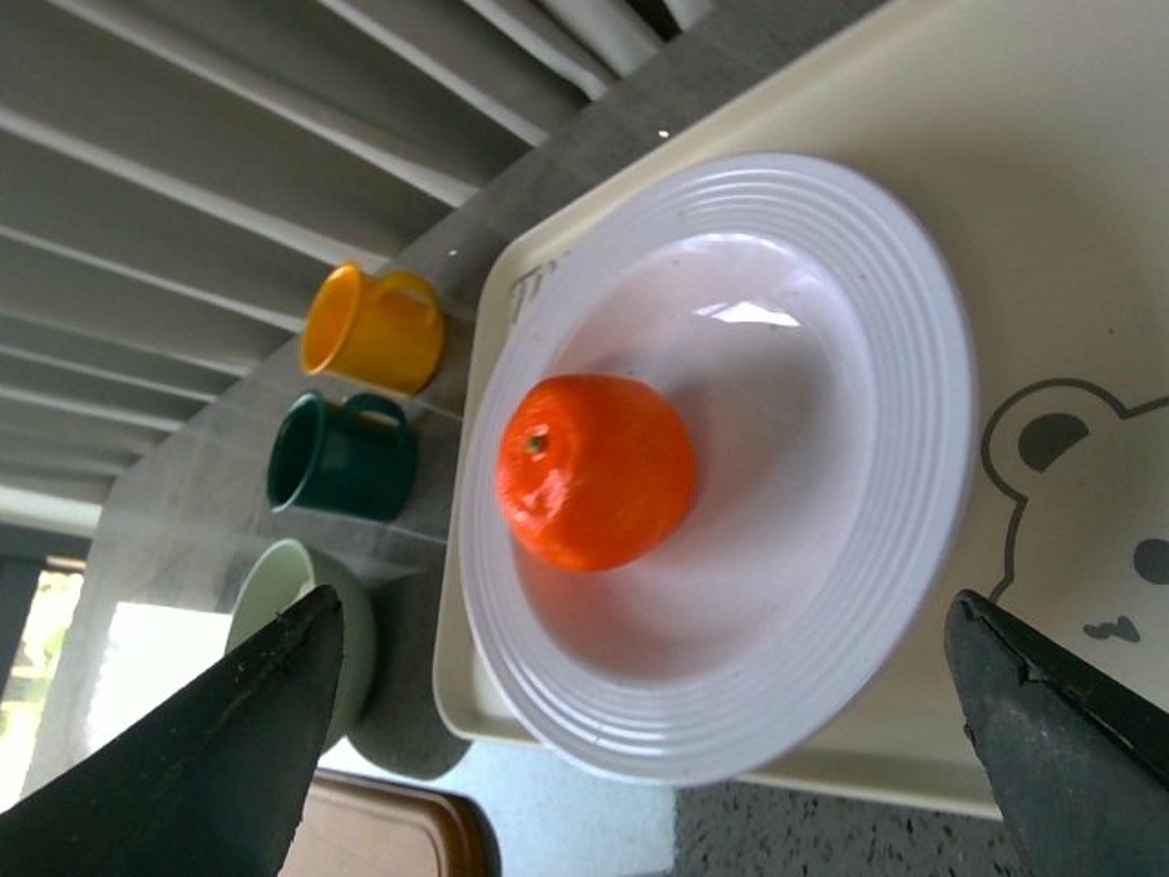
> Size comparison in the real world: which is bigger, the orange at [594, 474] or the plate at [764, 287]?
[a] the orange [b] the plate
b
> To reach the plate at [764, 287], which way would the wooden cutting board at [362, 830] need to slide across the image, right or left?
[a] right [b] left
a
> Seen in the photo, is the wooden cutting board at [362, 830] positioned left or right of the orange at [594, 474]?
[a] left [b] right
a
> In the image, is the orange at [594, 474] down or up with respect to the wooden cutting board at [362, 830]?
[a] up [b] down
a
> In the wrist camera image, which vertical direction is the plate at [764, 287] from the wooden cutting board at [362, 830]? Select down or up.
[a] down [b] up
b
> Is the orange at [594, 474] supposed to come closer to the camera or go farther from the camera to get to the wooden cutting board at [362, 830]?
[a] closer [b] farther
b
